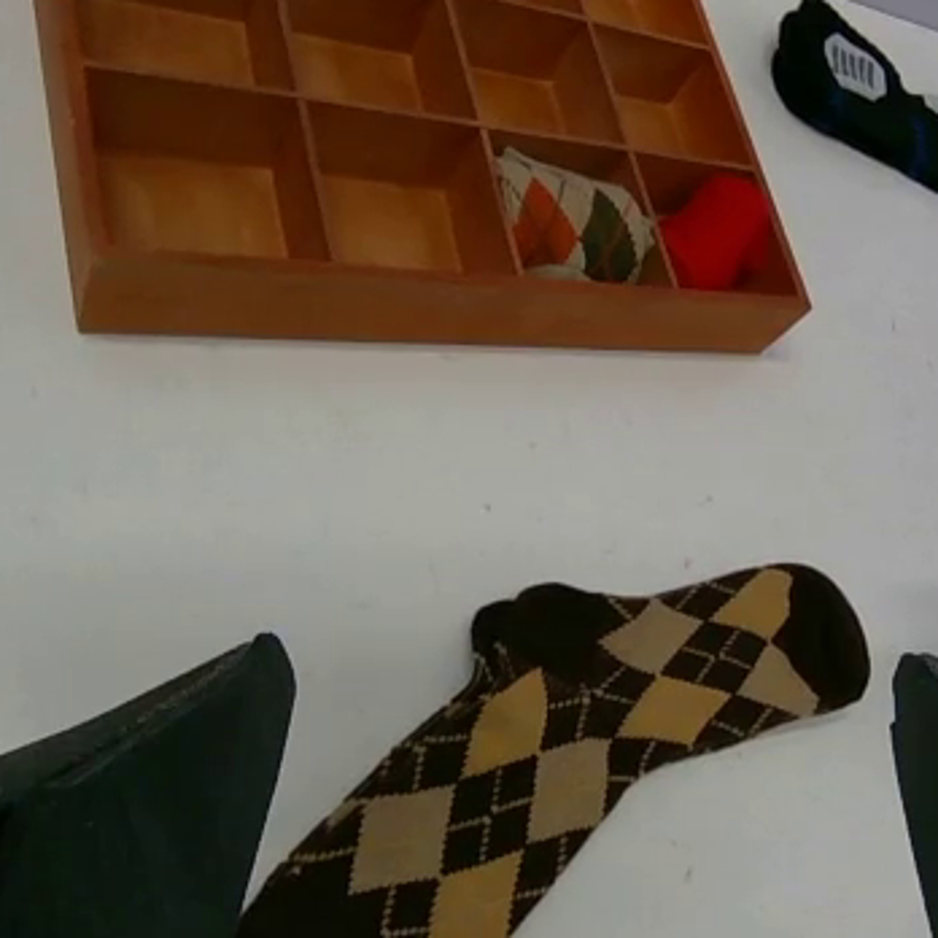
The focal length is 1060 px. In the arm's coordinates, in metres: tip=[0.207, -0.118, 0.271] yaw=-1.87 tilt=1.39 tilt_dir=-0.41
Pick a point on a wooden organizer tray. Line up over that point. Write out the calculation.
Wooden organizer tray: pixel (295, 79)
Where the gripper would land: (209, 907)
Error right in the image ≈ -0.038 m (measured parallel to the ground, though from here the point appears right of the landing spot)
Error up in the image ≈ 0.326 m
Image right, in the arm's axes = (cos(yaw), sin(yaw)) = (cos(-1.87), sin(-1.87)) = (-0.295, -0.956)
Image up, in the arm's axes = (-sin(yaw), cos(yaw)) = (0.956, -0.295)
Move = error right * image right + error up * image up = -0.038 * (-0.295, -0.956) + 0.326 * (0.956, -0.295) = (0.323, -0.060) m
Target = tip + move = (0.207, -0.118) + (0.323, -0.060) = (0.530, -0.178) m
Length of the move = sqrt(0.323^2 + (-0.060)^2) = 0.329 m
Lined up before moving (within 0.02 m)? 0.329 >= 0.02, so no
